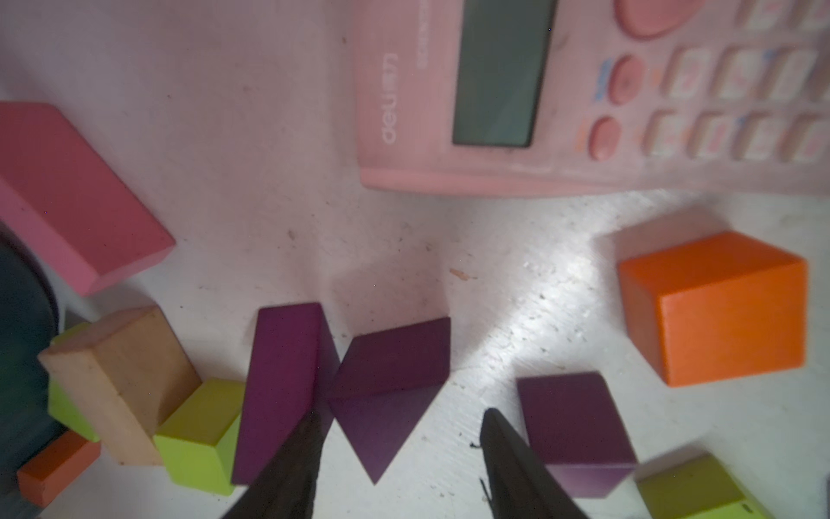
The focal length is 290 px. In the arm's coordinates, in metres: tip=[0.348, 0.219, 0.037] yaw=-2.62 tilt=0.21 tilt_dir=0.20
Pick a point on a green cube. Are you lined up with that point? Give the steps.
Green cube: pixel (696, 491)
Where the gripper would land: (402, 425)
Offset right in the image ~ 0.106 m
Offset up in the image ~ -0.030 m
Image right, in the arm's axes = (cos(yaw), sin(yaw)) = (cos(-2.62), sin(-2.62)) = (-0.867, -0.498)
Image up, in the arm's axes = (-sin(yaw), cos(yaw)) = (0.498, -0.867)
Move = offset right * image right + offset up * image up = 0.106 * (-0.867, -0.498) + (-0.030) * (0.498, -0.867) = (-0.107, -0.027) m
New position = tip + move = (0.348, 0.219) + (-0.107, -0.027) = (0.241, 0.192) m
Length of the move = sqrt((-0.107)**2 + (-0.027)**2) = 0.110 m
Lined up (within 0.02 m)? 0.110 >= 0.02, so no
